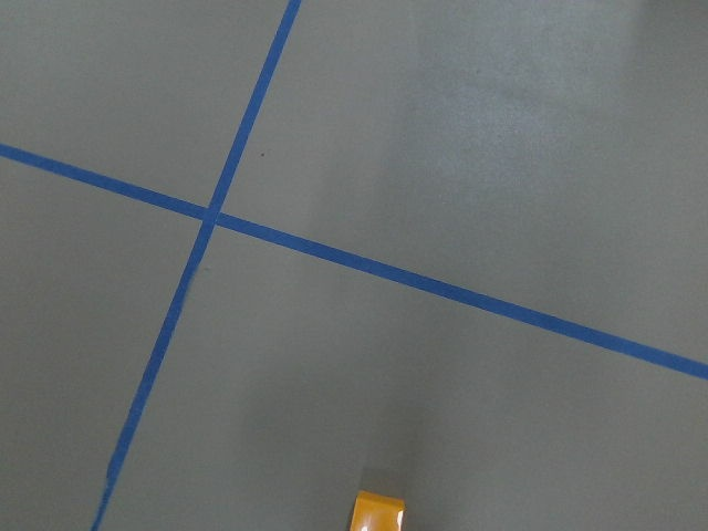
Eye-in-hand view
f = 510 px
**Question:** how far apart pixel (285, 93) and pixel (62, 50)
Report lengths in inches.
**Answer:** It's about 7.7 inches.

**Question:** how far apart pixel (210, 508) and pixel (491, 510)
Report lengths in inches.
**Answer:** It's about 7.5 inches.

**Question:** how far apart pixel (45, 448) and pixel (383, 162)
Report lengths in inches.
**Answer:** It's about 12.7 inches.

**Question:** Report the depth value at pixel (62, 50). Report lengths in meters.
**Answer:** Around 0.424 meters.

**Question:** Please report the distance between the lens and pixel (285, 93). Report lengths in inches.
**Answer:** Approximately 15.7 inches.

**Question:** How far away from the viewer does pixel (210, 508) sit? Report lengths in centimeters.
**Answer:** Pixel (210, 508) sits about 35.3 centimeters away.

